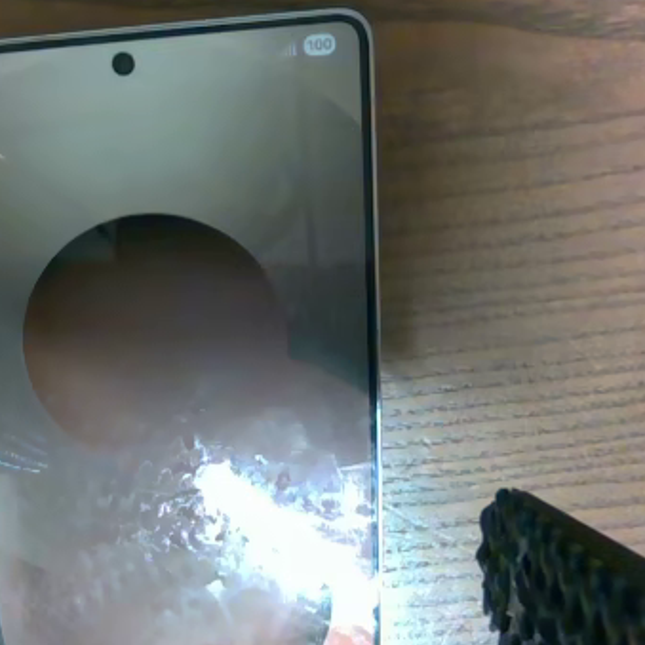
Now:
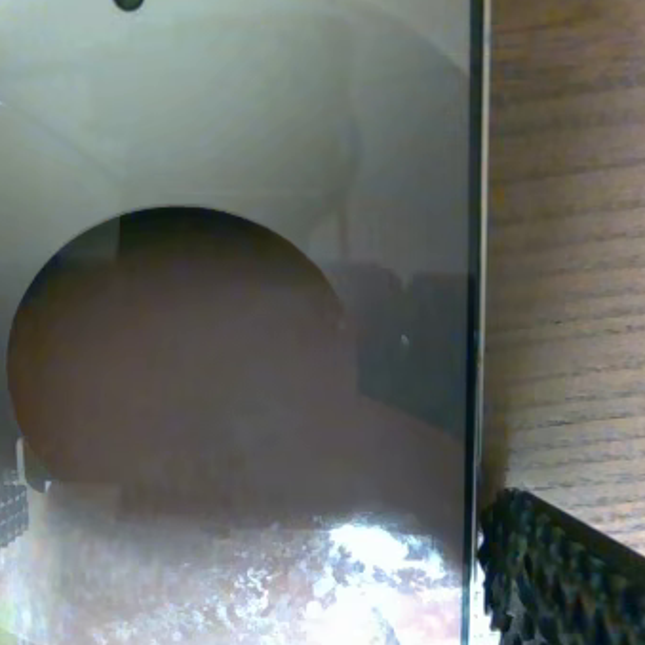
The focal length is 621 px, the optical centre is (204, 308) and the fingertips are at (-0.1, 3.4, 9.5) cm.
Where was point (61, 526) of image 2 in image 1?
[62, 465]
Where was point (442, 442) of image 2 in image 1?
[352, 395]
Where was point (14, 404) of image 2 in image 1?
[28, 370]
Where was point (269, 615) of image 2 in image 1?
[222, 539]
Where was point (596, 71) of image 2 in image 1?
[460, 124]
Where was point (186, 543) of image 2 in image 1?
[158, 477]
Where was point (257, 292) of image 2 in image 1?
[216, 280]
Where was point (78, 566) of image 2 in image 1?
[72, 497]
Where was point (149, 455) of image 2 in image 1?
[131, 409]
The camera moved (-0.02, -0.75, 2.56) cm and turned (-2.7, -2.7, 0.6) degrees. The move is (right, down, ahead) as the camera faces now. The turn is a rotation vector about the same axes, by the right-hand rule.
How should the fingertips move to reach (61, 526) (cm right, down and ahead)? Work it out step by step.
Match in image 1: (62, 465)
Lens distortion: small
Corrected for the turn = (62, 465) rotated by (2.7, 2.7, -0.6) degrees = (95, 434)
Shift in y = 434 − 526 = -92 px
Pixels from centre = 434 − 308 = 126 px
Depth = (focal length × move down − pixels from centre × move ahead) ÷ shift = (621 × (-0.75) − 126 × 2.56) ÷ (-92) = (-465.75 − 322.56) ÷ (-92) = -788.31 ÷ (-92) = 8.6 cm
Right of the camera = (x − centre x) × depth ÷ focal length = (61 − 204) × 8.6 ÷ 621 = -2.0 cm
Down from the camera = (y − centre y) × depth ÷ focal length = (526 − 308) × 8.6 ÷ 621 = 3.0 cm
Offset = (right, down, depth) − fingertips = (-2.0, 3.0, 8.6) − (-0.1, 3.4, 9.5) = (-1.9, -0.4, -0.9) cm
Is that point where the fingertips would close? yes
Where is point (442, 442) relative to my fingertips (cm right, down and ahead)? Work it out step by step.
Match in image 1: (352, 395)
Lens distortion: small
Corrected for the turn = (352, 395) rotated by (2.7, 2.7, -0.6) degrees = (383, 365)
Shift in y = 365 − 442 = -77 px
Pixels from centre = 365 − 308 = 57 px
Depth = (focal length × move down − pixels from centre × move ahead) ÷ shift = (621 × (-0.75) − 57 × 2.56) ÷ (-77) = (-465.75 − 145.92) ÷ (-77) = -611.67 ÷ (-77) = 7.9 cm
Right of the camera = (x − centre x) × depth ÷ focal length = (442 − 204) × 7.9 ÷ 621 = 3.0 cm
Down from the camera = (y − centre y) × depth ÷ focal length = (442 − 308) × 7.9 ÷ 621 = 1.7 cm
Offset = (right, down, depth) − fingertips = (3.0, 1.7, 7.9) − (-0.1, 3.4, 9.5) = (3.1, -1.7, -1.6) cm
Is that point where the fingertips would close? no
